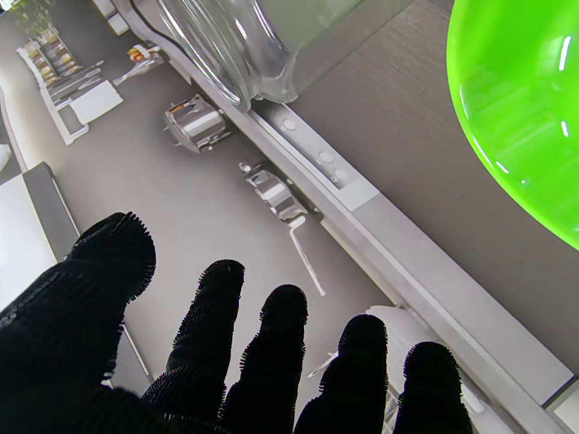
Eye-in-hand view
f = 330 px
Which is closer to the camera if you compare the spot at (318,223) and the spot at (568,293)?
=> The spot at (568,293).
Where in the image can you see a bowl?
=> (551,120)
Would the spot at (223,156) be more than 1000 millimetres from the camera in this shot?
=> No.
